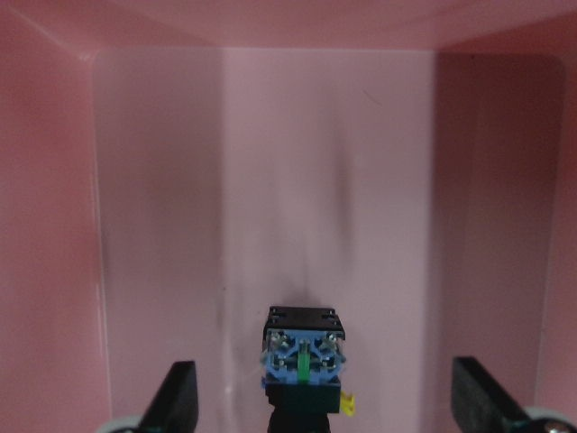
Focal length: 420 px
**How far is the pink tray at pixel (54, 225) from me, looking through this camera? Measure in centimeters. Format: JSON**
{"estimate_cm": 16.6}

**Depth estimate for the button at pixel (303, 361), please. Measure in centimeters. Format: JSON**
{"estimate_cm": 17.8}

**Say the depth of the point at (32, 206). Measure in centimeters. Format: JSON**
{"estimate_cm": 15.1}

